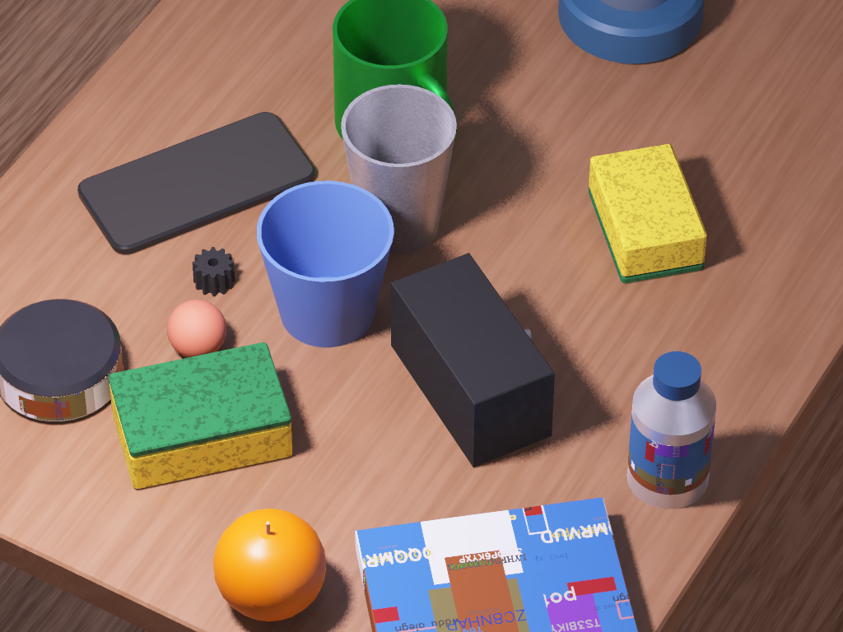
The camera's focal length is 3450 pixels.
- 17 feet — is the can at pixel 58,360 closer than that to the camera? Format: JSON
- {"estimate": true}
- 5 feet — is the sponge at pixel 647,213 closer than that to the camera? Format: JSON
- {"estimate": false}
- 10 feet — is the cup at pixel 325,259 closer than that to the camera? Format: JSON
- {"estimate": true}
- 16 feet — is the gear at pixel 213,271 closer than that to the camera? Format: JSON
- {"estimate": true}
